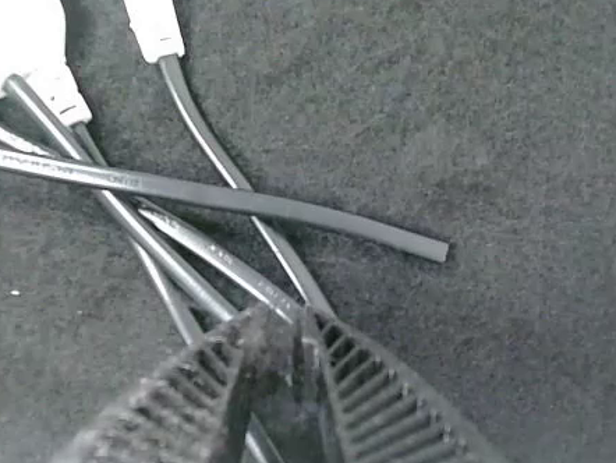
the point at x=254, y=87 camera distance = 6in.
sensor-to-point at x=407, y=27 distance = 6in.
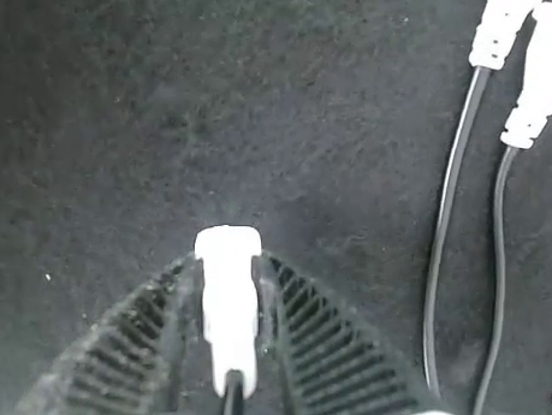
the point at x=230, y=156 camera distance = 6in.
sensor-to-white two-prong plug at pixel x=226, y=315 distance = 5in.
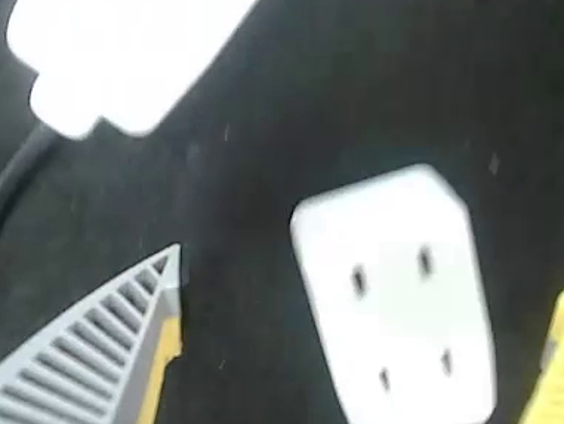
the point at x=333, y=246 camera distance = 5in.
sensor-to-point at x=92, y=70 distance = 4in.
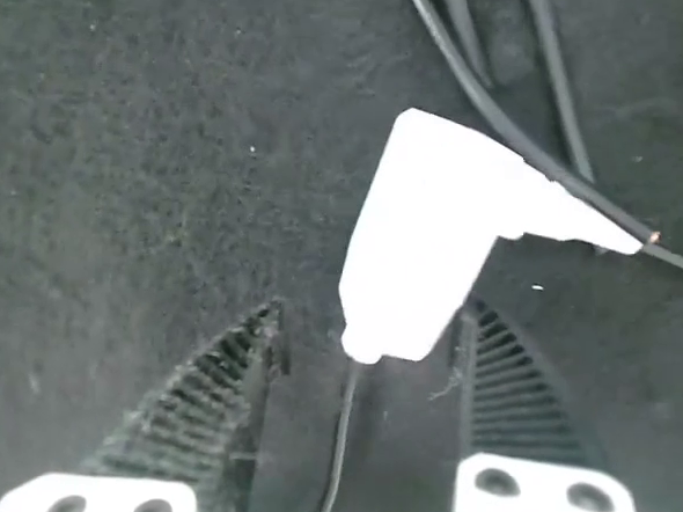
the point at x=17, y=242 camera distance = 5in.
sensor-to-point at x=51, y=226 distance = 5in.
